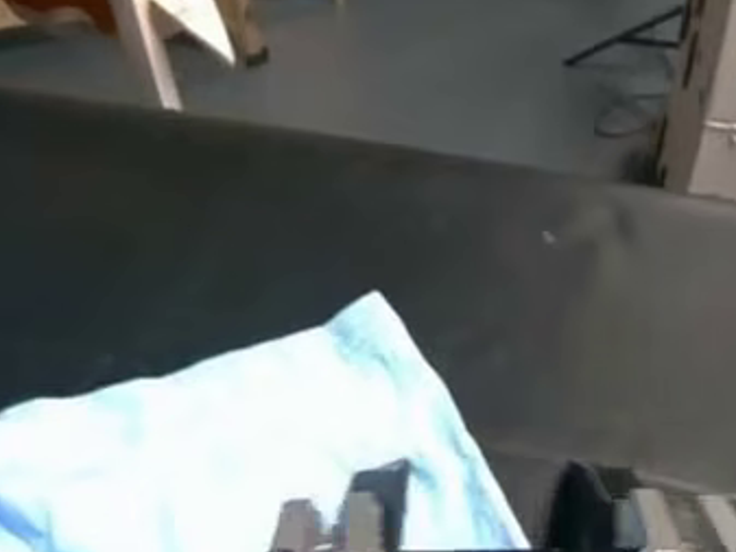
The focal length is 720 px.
Comparing the surface at (442, 304) and the surface at (409, 79), the more distant object is the surface at (409, 79).
The real-world distance between the surface at (442, 304) and the surface at (442, 84) is approximately 75.2 inches.
From the camera's viewpoint, the closer of the surface at (60, 531) and the surface at (221, 413) is the surface at (60, 531).
The distance from the camera to the surface at (442, 84) is 82.7 inches.
From the lens, the surface at (409, 22) is about 94.9 inches away.
The distance between the lens and the surface at (693, 332) is 10.3 inches.
